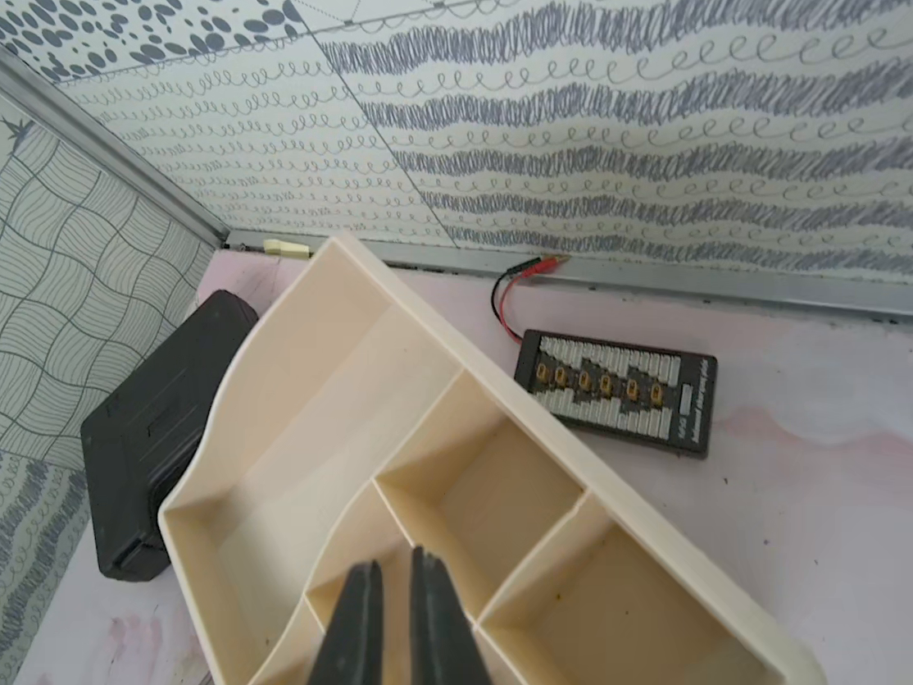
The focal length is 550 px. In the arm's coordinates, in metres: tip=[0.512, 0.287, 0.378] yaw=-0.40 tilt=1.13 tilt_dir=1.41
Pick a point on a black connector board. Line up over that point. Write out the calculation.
Black connector board: at (622, 390)
Where the gripper would land: (391, 593)
Gap right in the image ~ 0.032 m
Gap up in the image ~ 0.163 m
Image right, in the arm's axes = (cos(yaw), sin(yaw)) = (cos(-0.40), sin(-0.40)) = (0.921, -0.389)
Image up, in the arm's axes = (-sin(yaw), cos(yaw)) = (0.389, 0.921)
Move = gap right * image right + gap up * image up = 0.032 * (0.921, -0.389) + 0.163 * (0.389, 0.921) = (0.093, 0.138) m
Goal = tip + move = (0.512, 0.287) + (0.093, 0.138) = (0.605, 0.425) m
Distance to move = sqrt(0.093**2 + 0.138**2) = 0.166 m
Lined up already (within 0.02 m)? 0.166 >= 0.02, so no
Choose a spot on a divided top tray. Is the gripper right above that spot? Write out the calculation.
Divided top tray: at (300, 458)
Where the gripper would land: (391, 593)
Gap right in the image ~ -0.104 m
Gap up in the image ~ 0.070 m
Image right, in the arm's axes = (cos(yaw), sin(yaw)) = (cos(-0.40), sin(-0.40)) = (0.921, -0.389)
Image up, in the arm's axes = (-sin(yaw), cos(yaw)) = (0.389, 0.921)
Move = gap right * image right + gap up * image up = -0.104 * (0.921, -0.389) + 0.070 * (0.389, 0.921) = (-0.069, 0.105) m
Goal = tip + move = (0.512, 0.287) + (-0.069, 0.105) = (0.443, 0.392) m
Distance to move = sqrt((-0.069)**2 + 0.105**2) = 0.126 m
Lined up (within 0.02 m)? 0.126 >= 0.02, so no
